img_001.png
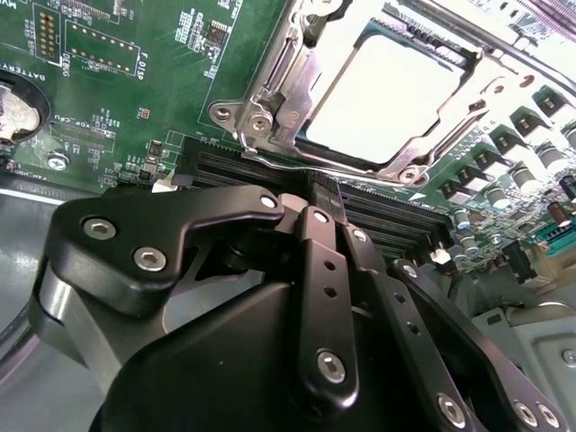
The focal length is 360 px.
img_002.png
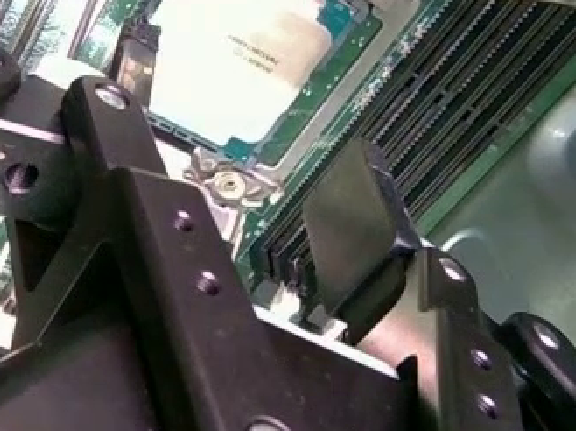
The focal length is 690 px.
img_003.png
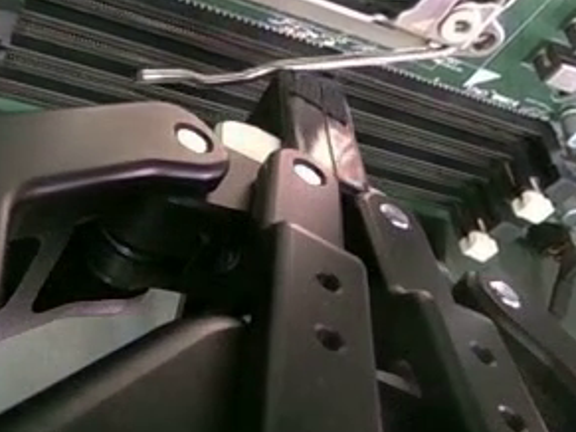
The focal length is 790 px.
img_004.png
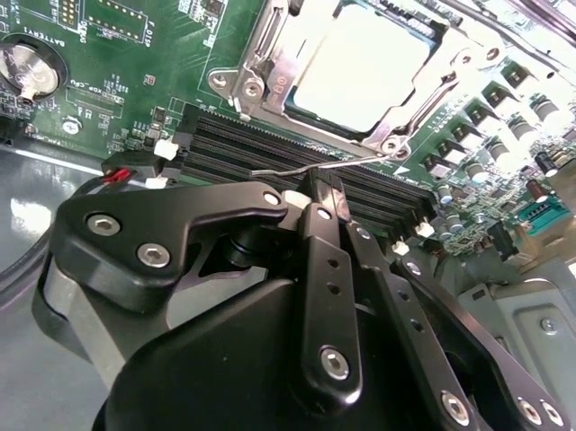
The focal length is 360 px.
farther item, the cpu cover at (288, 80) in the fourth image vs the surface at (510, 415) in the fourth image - the cpu cover at (288, 80) in the fourth image
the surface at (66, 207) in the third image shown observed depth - 0.09 m
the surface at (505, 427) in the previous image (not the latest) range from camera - 0.09 m
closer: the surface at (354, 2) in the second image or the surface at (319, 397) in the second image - the surface at (319, 397) in the second image
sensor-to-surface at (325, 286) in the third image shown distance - 0.10 m
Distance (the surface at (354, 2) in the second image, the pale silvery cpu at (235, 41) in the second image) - 0.03 m
